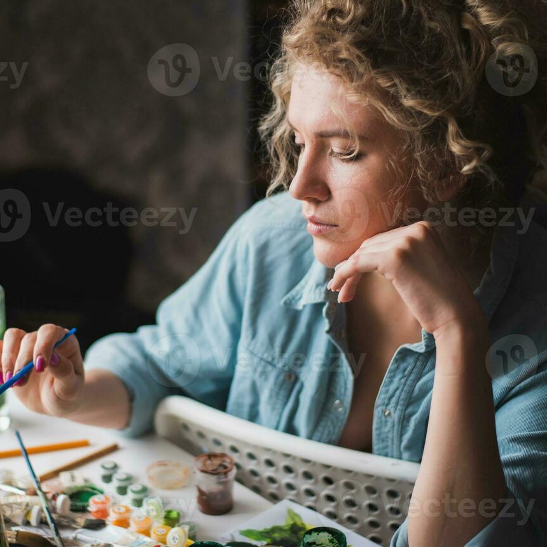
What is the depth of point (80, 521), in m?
0.992
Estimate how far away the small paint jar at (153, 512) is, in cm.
101.3
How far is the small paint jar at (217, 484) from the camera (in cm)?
103.3
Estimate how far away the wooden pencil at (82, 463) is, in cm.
113.8
